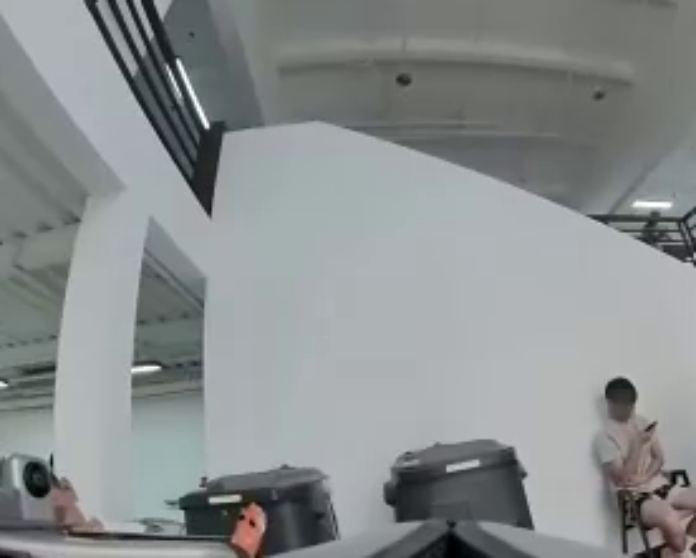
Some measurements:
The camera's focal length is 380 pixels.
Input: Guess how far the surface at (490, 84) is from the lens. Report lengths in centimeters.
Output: 517.5 cm
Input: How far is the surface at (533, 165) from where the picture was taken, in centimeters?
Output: 663.0 cm
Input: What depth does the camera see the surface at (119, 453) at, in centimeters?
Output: 137.1 cm
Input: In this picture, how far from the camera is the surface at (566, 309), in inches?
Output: 86.3 in
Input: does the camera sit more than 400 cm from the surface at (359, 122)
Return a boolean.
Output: true
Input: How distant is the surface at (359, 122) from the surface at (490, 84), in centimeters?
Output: 206.6 cm
